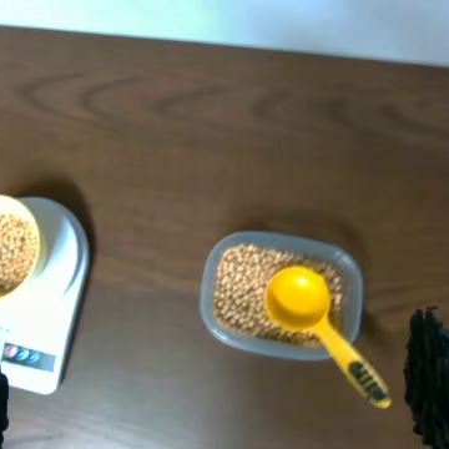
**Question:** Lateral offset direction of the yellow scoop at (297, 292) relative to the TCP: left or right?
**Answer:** Aligning the TCP with the yellow scoop at (297, 292) requires a shift to the right.

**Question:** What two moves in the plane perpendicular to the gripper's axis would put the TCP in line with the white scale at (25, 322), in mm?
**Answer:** In the tool frame, pointing the fingers straight at the white scale at (25, 322) calls for a shift of 195 millimeters left and 233 millimeters down.

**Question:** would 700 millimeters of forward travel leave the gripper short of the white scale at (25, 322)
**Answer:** No.

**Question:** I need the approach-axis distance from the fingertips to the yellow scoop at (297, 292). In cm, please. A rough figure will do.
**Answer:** The yellow scoop at (297, 292) lies ahead of the gripper tips, along the gripper axis, by 29 centimeters.

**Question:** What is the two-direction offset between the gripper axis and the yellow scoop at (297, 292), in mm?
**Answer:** The alignment correction needed for the yellow scoop at (297, 292) in the end effector's frame is 112 millimeters right and 173 millimeters down.

